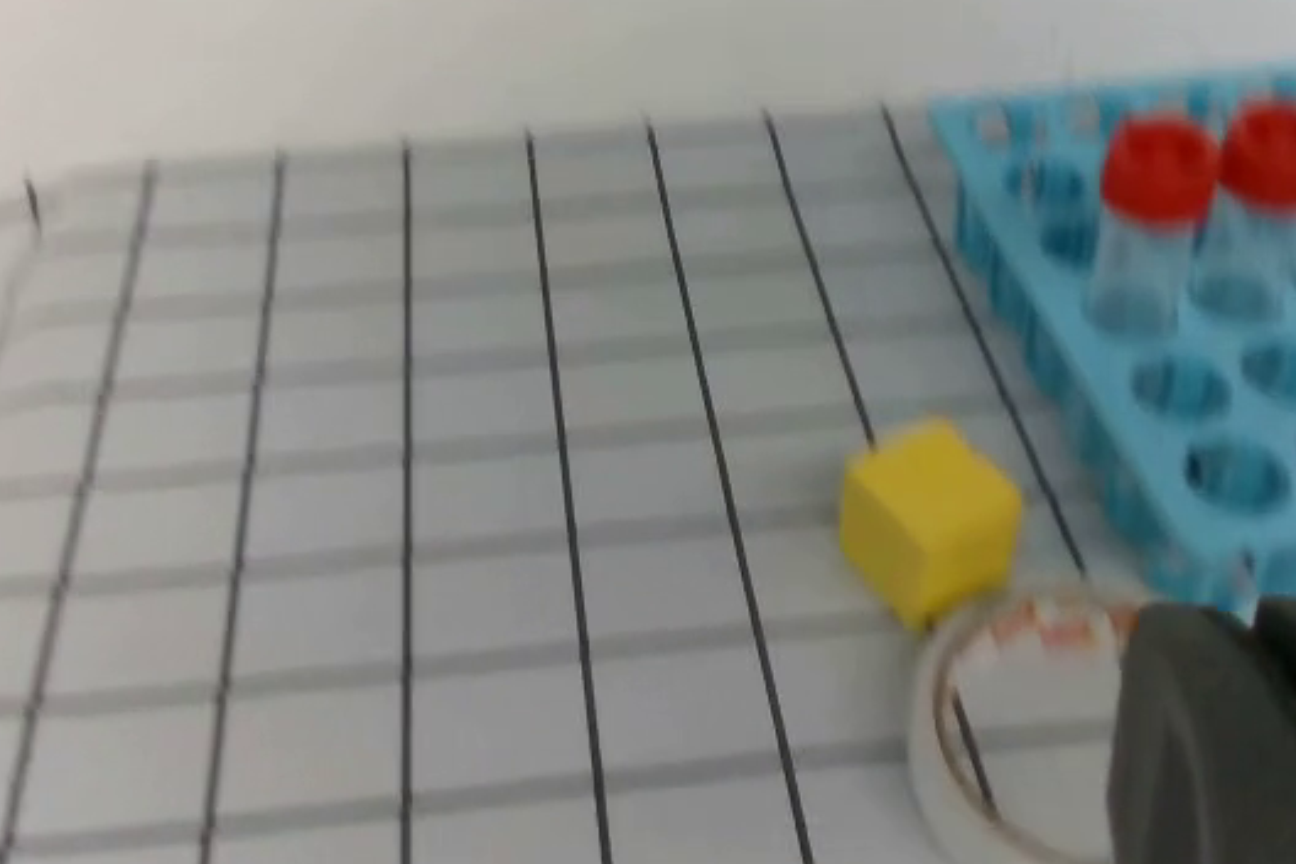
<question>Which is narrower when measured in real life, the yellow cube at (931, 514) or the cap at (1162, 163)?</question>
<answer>cap</answer>
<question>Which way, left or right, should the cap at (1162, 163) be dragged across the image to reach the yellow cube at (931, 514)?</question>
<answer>left</answer>
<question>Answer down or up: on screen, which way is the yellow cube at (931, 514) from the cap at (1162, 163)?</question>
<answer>down</answer>
